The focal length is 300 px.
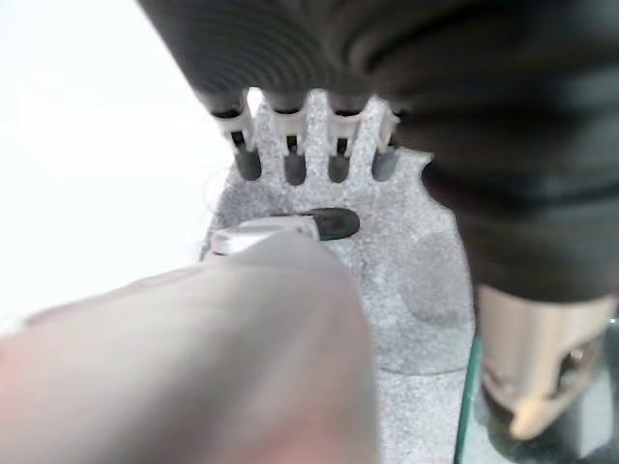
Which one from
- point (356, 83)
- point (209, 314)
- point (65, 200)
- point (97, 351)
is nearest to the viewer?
point (356, 83)

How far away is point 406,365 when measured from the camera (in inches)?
27.00

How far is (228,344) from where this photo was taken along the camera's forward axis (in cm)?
13.4

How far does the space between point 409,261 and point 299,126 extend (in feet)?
1.906

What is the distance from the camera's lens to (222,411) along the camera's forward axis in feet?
0.364

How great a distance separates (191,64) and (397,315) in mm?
669

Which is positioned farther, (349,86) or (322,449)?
(322,449)

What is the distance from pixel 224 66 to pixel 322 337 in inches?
4.86

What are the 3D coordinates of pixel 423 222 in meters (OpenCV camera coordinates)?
(0.238, -0.064, 0.669)

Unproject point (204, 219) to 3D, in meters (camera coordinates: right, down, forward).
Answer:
(-0.229, -0.066, 0.624)

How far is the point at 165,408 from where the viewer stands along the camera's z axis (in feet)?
0.350

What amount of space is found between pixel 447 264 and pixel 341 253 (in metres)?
0.241

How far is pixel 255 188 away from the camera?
2.067 ft

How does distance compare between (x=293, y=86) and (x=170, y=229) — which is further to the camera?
(x=170, y=229)

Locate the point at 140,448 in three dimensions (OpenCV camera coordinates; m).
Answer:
(-0.055, 0.061, 0.095)

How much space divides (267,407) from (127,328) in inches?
2.87

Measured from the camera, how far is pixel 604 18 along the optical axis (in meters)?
0.039

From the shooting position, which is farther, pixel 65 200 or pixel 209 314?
pixel 65 200

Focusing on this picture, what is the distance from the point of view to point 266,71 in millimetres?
68

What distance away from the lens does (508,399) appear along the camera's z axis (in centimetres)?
15.0

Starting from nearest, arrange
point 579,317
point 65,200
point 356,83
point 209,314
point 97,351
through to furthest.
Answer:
1. point 356,83
2. point 579,317
3. point 97,351
4. point 209,314
5. point 65,200

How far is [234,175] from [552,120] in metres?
0.627

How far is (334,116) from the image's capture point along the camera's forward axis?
0.415ft
